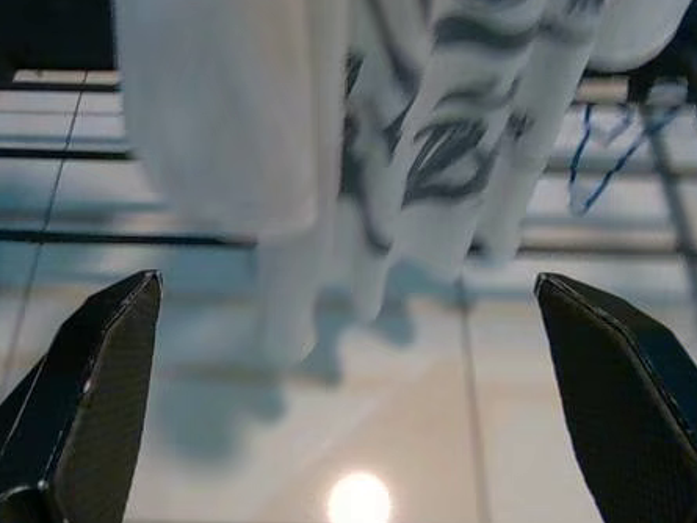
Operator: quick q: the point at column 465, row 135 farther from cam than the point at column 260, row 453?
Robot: nope
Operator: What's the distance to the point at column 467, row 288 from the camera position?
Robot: 85.1 cm
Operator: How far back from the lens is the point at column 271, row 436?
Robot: 74.4 cm
